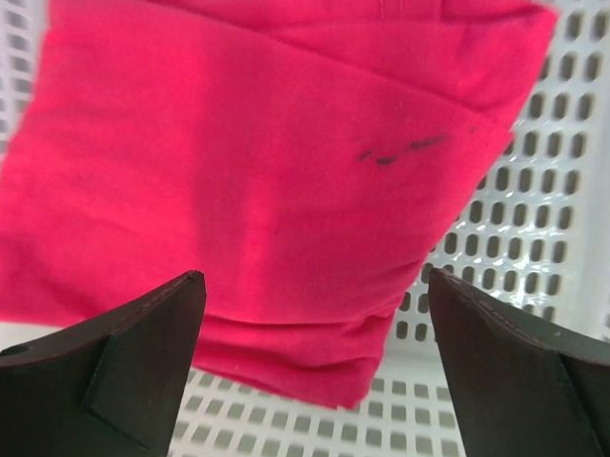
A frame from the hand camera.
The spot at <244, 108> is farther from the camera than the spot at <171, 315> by 6.1cm.
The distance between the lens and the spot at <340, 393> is 17.6cm.
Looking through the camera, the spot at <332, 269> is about 17.9cm away.
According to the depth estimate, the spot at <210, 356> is 18.9cm from the camera.
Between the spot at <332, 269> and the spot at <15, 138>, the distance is 17.2cm.
